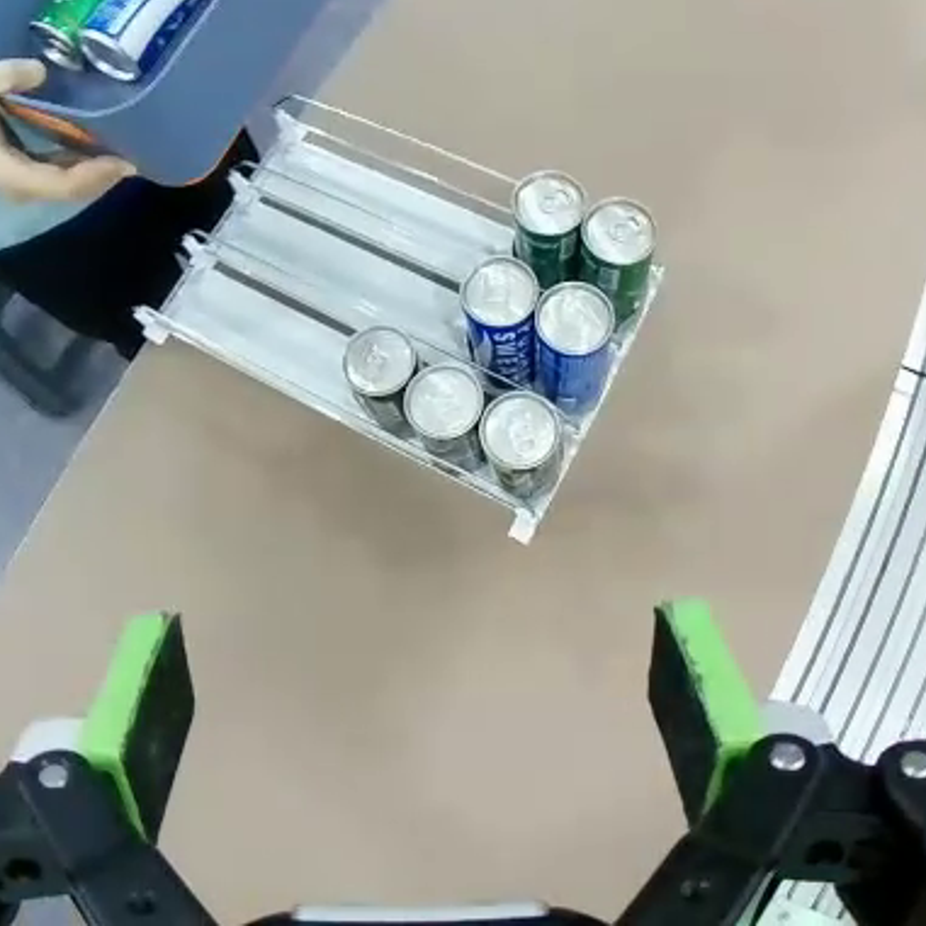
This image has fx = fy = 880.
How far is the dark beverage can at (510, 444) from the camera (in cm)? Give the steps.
Physical size ≈ 5.0 cm
Edges: (482, 444), (560, 444)
Size in pixels = 560 - 482 = 78 px
Distance = focal length * physical size / size in pixels = 880 * 5.0 / 78 = 56.4 cm
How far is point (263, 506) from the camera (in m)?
0.688
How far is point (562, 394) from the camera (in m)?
0.628
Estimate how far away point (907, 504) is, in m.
0.745
